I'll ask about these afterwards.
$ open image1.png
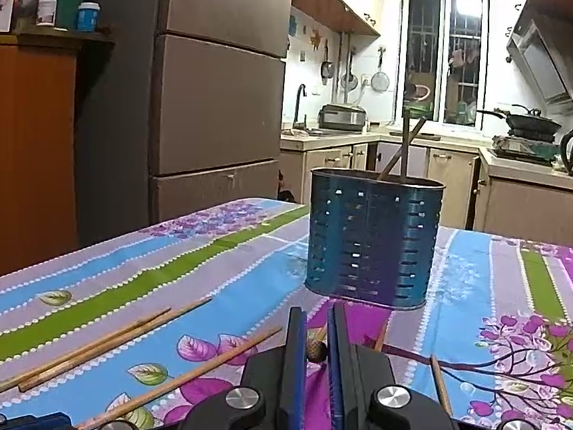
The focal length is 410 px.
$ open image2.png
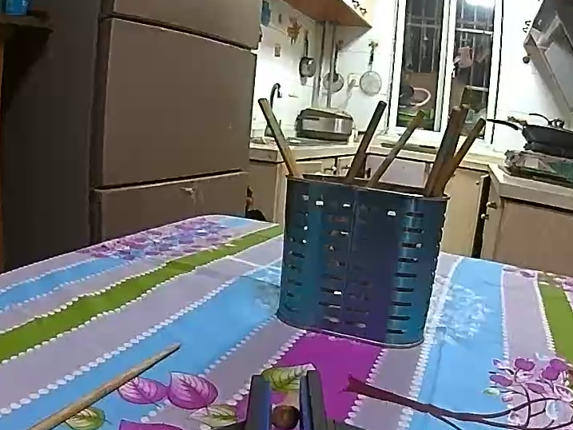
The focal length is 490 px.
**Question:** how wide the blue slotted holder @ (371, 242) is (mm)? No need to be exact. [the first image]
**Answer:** 142

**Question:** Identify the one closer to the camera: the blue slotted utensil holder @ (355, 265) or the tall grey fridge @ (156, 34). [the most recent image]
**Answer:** blue slotted utensil holder

